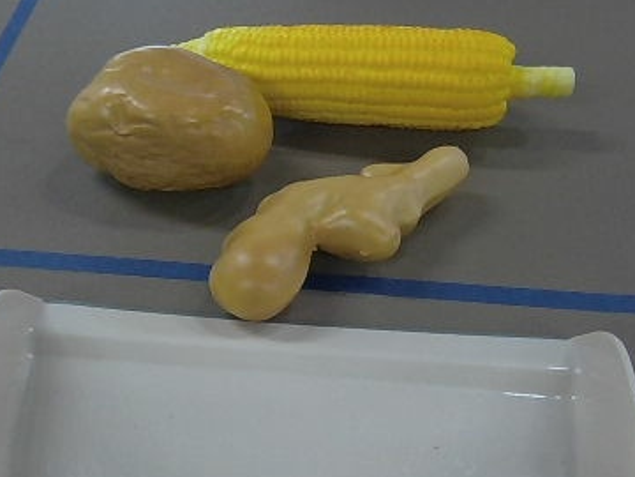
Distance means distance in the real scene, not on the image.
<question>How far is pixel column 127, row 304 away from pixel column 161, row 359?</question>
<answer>about 3.5 centimeters</answer>
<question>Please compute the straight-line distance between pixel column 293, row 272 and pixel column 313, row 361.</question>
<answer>about 3.6 centimeters</answer>
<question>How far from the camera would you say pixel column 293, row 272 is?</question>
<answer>about 32.5 centimeters</answer>
